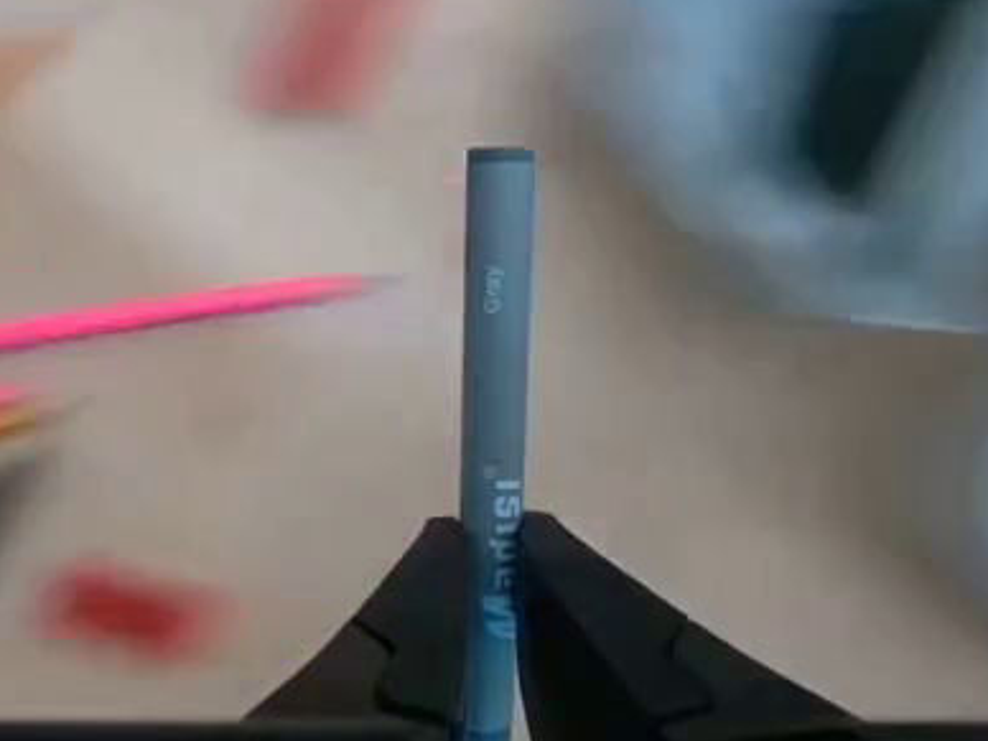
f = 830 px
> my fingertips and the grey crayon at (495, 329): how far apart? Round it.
3 cm
